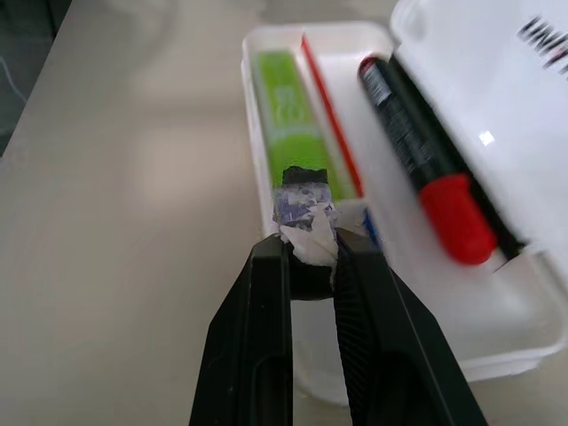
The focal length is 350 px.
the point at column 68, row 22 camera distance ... 23 cm.
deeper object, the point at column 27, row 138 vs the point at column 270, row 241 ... The point at column 27, row 138.
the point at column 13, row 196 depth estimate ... 14 cm.
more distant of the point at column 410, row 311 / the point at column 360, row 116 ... The point at column 360, row 116.
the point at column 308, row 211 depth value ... 9 cm.
